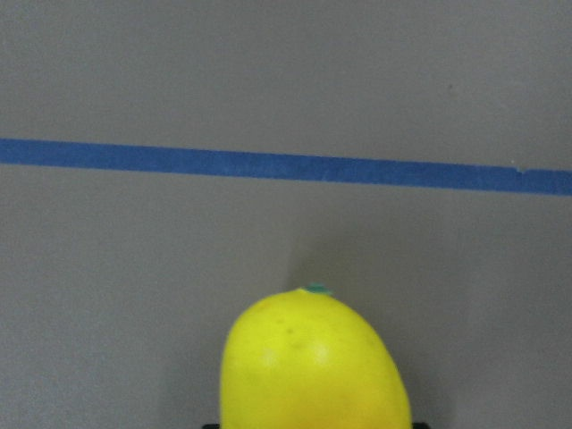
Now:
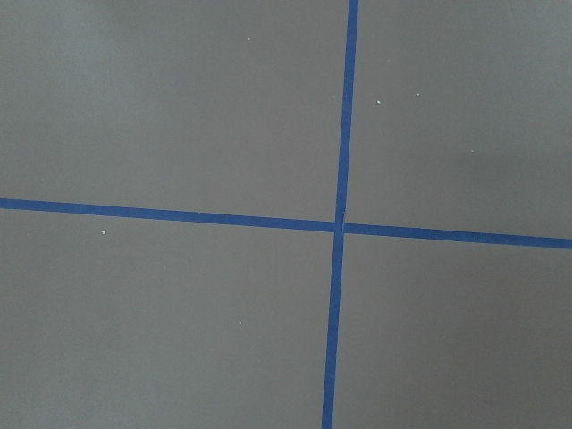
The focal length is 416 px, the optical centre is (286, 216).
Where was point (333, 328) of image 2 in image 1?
out of view
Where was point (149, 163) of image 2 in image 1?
out of view
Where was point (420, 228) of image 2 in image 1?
[119, 145]
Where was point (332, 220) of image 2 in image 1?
out of view
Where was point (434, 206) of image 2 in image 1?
[153, 90]
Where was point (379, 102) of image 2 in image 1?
out of view
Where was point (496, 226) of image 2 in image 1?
[304, 137]
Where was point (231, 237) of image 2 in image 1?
out of view
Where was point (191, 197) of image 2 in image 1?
out of view
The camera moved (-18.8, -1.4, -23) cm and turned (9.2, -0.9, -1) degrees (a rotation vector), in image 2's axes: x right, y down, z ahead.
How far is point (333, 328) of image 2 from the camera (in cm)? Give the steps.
Same point in image 1: out of view, so can't triangulate
Depth by eye ≈ 39.0 cm
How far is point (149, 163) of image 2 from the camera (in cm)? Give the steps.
Same point in image 1: out of view, so can't triangulate
Depth by eye ≈ 40.7 cm
